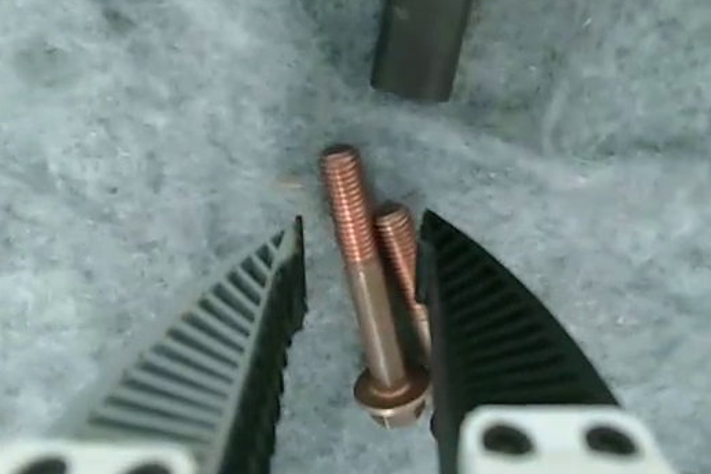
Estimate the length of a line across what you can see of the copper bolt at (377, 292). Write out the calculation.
Physical size ≈ 7.4 cm
Opposite edges: (357, 151), (397, 425)
Size in pixels = √((397 - 357)² + (425 - 151)²) = 277 px
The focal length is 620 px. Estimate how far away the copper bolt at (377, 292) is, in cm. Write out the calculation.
Depth = focal length × physical size / size in pixels = 620 × 7.4 / 277 = 16.6 cm
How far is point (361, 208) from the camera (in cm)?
15.3
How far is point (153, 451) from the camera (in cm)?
7.2
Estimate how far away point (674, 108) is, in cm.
15.6
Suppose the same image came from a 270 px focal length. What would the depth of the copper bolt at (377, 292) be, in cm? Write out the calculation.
Depth = focal length × physical size / size in pixels = 270 × 7.4 / 277 = 7.2 cm
